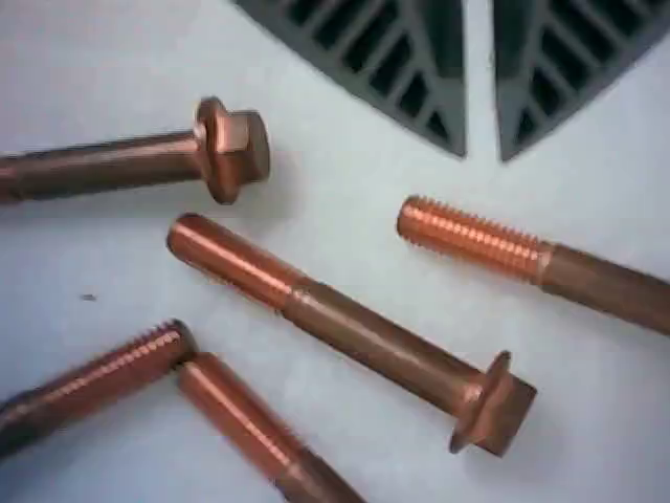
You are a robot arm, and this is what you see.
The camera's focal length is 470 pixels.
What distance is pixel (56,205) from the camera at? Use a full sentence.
From the viewpoint of this photo, pixel (56,205) is 192 mm away.

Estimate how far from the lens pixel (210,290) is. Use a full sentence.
Pixel (210,290) appears at a camera distance of 200 mm.

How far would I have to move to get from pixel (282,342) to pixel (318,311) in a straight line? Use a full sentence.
As the crow flies, pixel (282,342) to pixel (318,311) is 34 mm.

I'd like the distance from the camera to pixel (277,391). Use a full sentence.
Pixel (277,391) has a depth from the camera of 211 mm.

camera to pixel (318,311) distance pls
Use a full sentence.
The estimated depth of pixel (318,311) from the camera is 181 mm.

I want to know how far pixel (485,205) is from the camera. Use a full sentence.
The camera sees pixel (485,205) at a depth of 194 mm.

